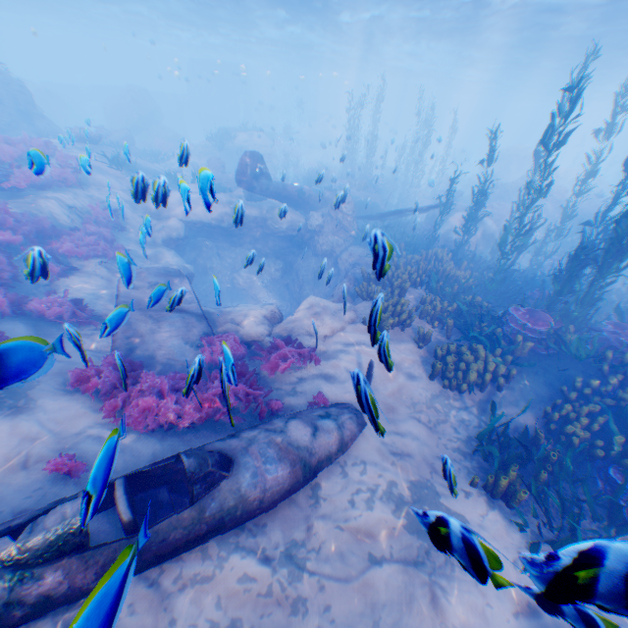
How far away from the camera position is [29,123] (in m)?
22.0

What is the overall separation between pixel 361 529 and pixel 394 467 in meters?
1.31

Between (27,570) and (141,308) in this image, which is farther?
(141,308)

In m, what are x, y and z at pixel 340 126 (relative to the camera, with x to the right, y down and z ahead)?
(4.76, -33.16, 55.41)

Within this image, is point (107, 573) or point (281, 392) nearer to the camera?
point (107, 573)

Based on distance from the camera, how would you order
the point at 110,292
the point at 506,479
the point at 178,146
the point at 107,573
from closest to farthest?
the point at 107,573 < the point at 506,479 < the point at 110,292 < the point at 178,146

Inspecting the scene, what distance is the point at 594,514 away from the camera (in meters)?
5.44

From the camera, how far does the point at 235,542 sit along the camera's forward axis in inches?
174

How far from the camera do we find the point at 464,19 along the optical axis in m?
22.7

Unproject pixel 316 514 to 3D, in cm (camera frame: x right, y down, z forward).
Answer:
(4, 315, 493)

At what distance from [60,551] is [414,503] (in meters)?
4.81

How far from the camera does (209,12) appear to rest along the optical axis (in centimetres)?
3025

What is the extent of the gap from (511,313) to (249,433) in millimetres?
7501

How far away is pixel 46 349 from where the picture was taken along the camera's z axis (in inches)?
111

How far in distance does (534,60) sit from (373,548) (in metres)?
43.0

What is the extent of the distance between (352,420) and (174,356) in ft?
13.9

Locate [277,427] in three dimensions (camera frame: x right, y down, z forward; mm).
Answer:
(-639, 1970, 5457)

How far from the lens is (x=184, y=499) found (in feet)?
15.5

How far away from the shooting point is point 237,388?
6270mm

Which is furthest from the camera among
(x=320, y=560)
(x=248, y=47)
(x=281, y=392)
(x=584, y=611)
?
(x=248, y=47)

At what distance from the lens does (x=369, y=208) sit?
66.7 ft

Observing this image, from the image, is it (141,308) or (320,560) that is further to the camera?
(141,308)

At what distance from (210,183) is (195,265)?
16.3 metres
